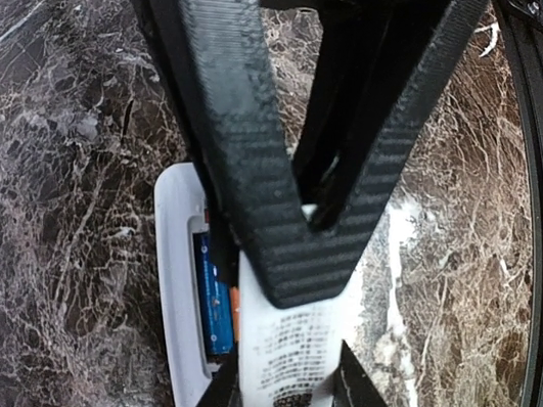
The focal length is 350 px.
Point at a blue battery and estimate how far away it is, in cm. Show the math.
Location: (214, 292)
Opposite edges: (198, 295), (229, 292)
Span in the image = sqrt((229 - 198)^2 + (295 - 292)^2) = 31 px
True span ≈ 1.0 cm
Depth = focal length * true span / span in the image = 350 * 1.0 / 31 = 11.3 cm
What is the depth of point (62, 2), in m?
0.159
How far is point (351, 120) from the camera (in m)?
0.064
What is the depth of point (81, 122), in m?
0.140
